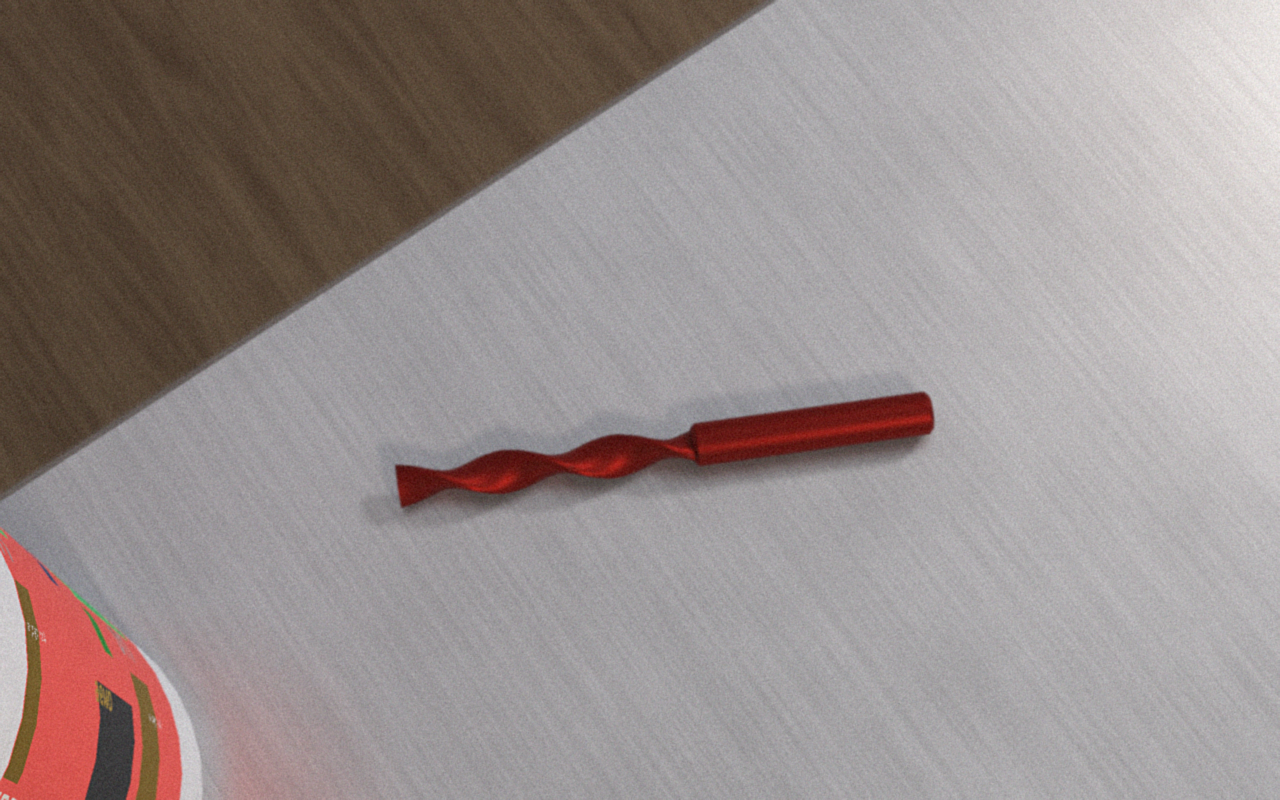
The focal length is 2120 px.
farther target (the point at (x=718, y=456), the point at (x=56, y=645)): the point at (x=718, y=456)
depth of the point at (x=801, y=423): 34 cm
measured depth of the point at (x=817, y=421): 34 cm
the point at (x=686, y=436) distance from lens: 34 cm
